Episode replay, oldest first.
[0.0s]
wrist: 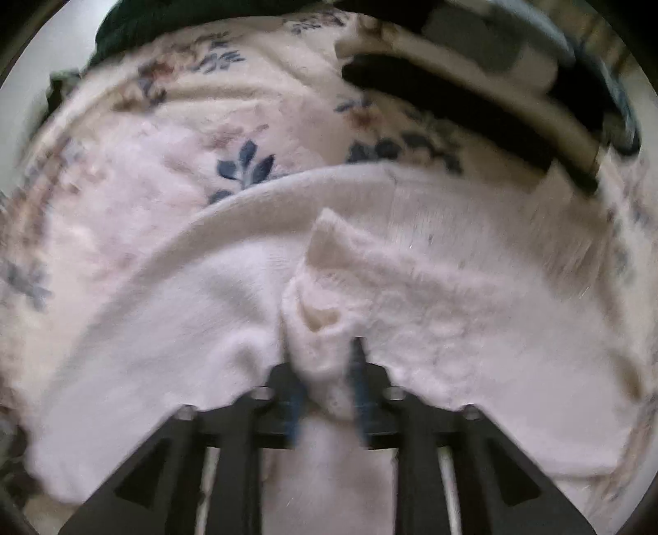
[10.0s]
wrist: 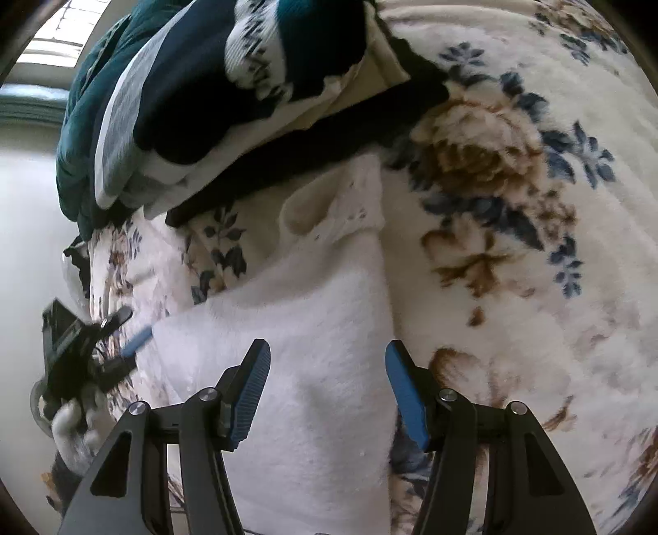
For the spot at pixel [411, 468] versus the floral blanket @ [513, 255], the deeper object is the spot at pixel [411, 468].
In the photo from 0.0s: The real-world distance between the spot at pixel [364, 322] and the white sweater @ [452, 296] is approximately 1.9 inches.
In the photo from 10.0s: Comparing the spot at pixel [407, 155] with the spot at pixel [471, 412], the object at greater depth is the spot at pixel [407, 155].
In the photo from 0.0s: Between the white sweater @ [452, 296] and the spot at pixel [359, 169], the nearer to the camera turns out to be the white sweater @ [452, 296].
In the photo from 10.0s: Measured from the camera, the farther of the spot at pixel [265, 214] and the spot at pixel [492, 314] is the spot at pixel [265, 214].
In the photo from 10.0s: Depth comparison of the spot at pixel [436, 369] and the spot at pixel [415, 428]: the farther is the spot at pixel [436, 369].
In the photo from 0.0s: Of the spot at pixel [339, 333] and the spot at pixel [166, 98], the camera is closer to the spot at pixel [339, 333].
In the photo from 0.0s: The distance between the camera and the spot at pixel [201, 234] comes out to 5.0 inches.
